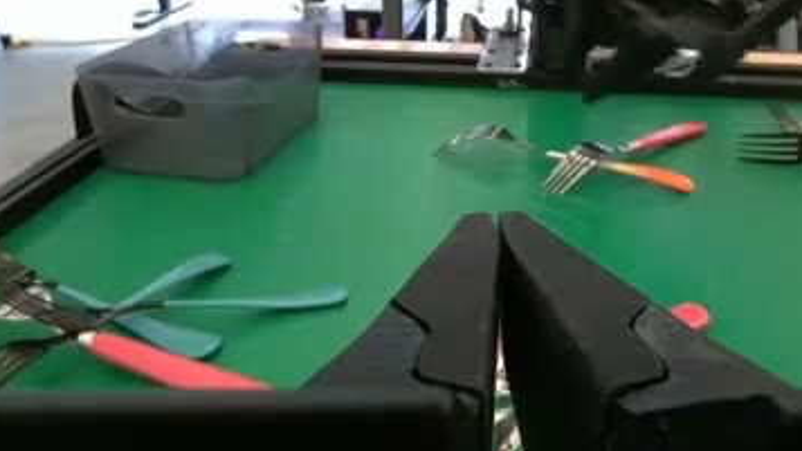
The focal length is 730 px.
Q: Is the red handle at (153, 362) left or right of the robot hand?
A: left
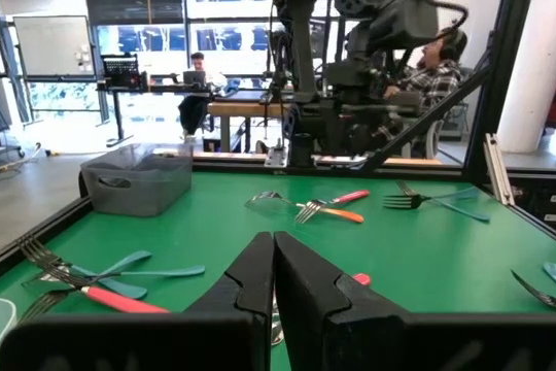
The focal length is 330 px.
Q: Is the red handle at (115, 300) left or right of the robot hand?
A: left
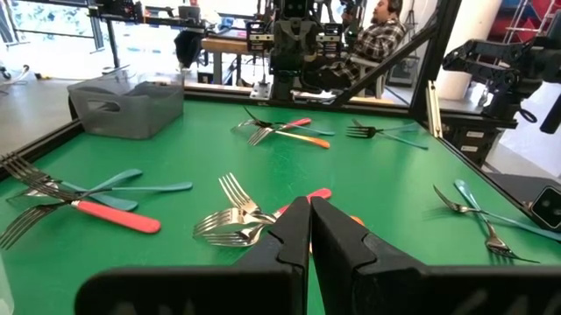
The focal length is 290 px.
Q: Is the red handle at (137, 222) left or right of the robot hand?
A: left
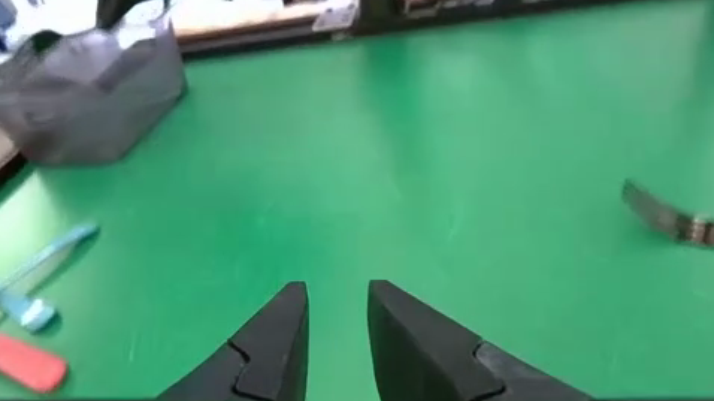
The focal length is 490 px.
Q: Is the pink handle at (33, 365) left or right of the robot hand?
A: left
